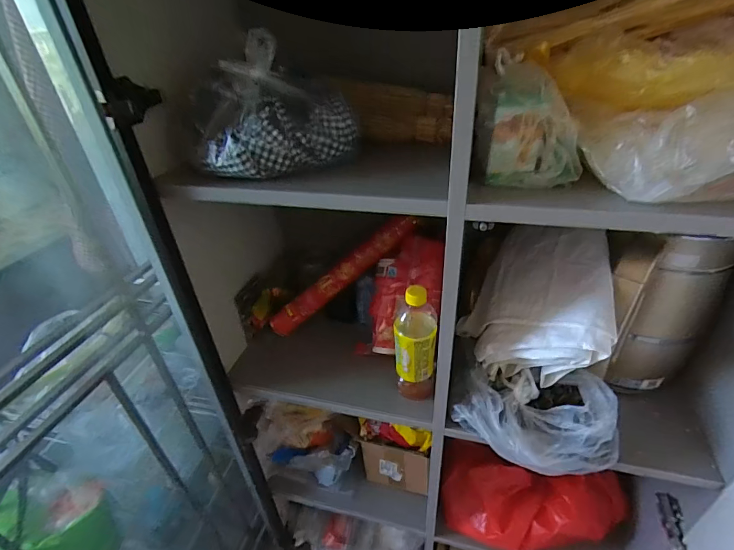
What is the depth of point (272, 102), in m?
0.428
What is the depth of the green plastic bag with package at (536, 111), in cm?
40.0
